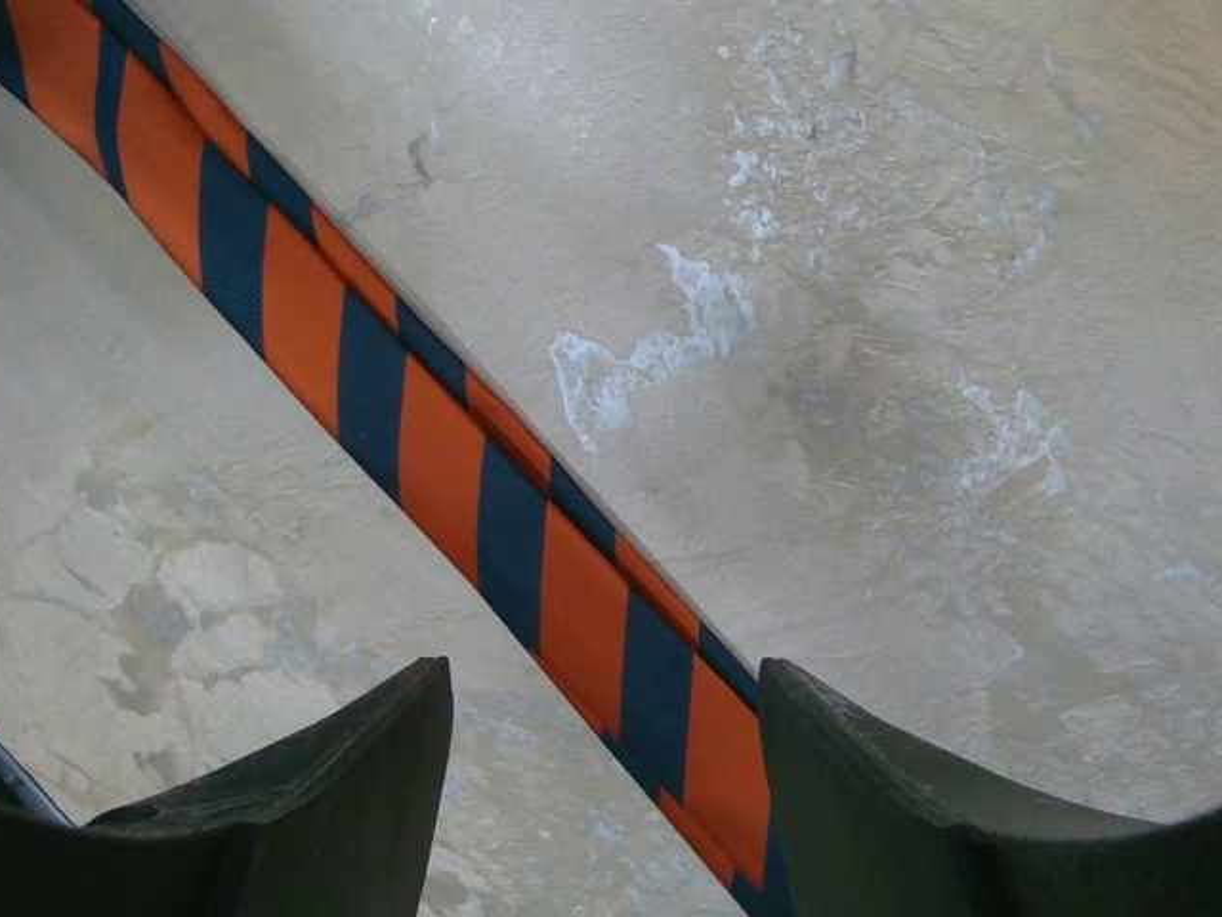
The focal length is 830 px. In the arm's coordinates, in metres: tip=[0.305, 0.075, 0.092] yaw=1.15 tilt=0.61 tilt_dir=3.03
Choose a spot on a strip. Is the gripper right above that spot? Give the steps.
Strip: pixel (434, 434)
Going straight down, the gripper lands at: (667, 552)
Gap right in the picture ≈ -0.063 m
Gap up in the picture ≈ 0.033 m
Picture right, in the arm's axes = (cos(yaw), sin(yaw)) = (cos(1.15), sin(1.15)) = (0.408, 0.913)
Picture up, in the arm's axes = (-sin(yaw), cos(yaw)) = (-0.913, 0.408)
Move = gap right * picture right + gap up * picture up = -0.063 * (0.408, 0.913) + 0.033 * (-0.913, 0.408) = (-0.056, -0.044) m
Target = tip + move = (0.305, 0.075) + (-0.056, -0.044) = (0.249, 0.031) m
Distance to move = sqrt((-0.056)^2 + (-0.044)^2) = 0.071 m
Lined up (within 0.02 m)? 0.071 >= 0.02, so no
